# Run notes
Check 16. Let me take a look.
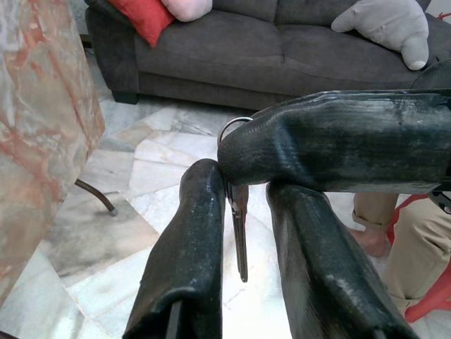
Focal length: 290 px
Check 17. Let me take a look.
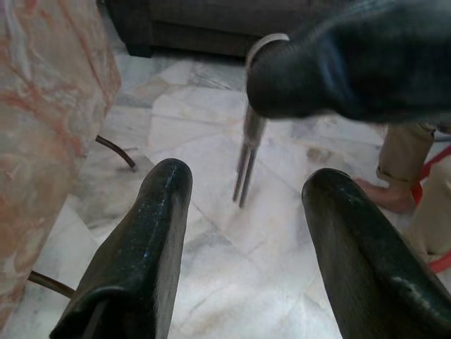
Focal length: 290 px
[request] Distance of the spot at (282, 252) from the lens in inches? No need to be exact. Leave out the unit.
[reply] 34
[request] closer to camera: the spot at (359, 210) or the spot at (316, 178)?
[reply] spot at (359, 210)
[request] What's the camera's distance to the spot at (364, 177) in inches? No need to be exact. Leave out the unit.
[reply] 42
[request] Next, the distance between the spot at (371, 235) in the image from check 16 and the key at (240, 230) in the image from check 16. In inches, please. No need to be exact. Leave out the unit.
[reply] 39
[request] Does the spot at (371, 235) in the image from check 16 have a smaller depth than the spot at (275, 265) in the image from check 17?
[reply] no
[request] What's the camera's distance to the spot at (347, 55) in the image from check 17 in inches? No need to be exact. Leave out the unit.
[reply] 3
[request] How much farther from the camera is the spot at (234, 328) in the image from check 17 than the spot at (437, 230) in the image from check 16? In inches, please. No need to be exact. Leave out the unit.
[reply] 6
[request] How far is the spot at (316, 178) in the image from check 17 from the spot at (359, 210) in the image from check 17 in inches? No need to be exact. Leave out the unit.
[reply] 1
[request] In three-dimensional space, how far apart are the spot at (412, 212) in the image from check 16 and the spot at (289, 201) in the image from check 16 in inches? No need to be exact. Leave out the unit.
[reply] 26
